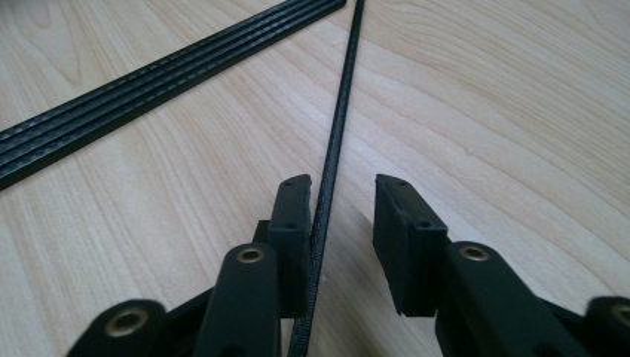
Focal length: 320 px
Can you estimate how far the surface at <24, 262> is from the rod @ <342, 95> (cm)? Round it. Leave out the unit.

13

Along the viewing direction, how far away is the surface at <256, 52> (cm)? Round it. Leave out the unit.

15

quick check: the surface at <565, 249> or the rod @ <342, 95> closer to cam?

surface at <565, 249>

